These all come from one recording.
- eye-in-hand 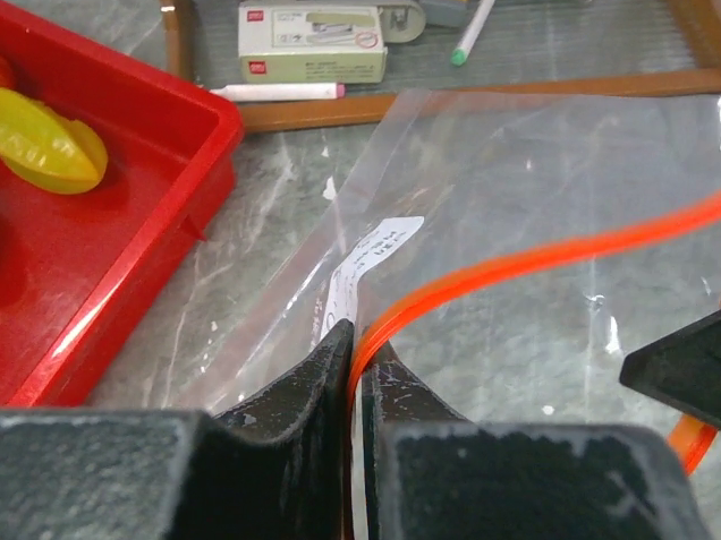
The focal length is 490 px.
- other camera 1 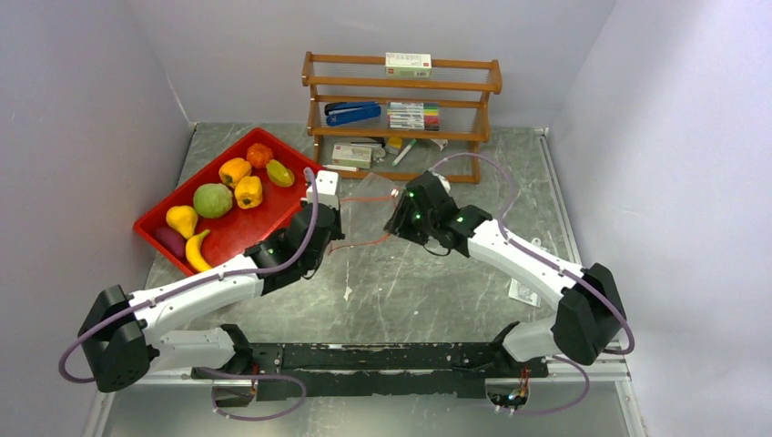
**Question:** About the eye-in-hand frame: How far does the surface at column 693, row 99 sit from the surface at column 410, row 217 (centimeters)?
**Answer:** 29.0

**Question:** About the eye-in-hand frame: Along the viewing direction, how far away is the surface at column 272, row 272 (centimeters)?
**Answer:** 36.2

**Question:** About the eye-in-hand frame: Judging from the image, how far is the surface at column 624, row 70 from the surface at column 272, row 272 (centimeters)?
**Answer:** 37.5

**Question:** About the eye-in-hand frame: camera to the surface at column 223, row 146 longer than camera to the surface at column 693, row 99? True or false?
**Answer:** False.

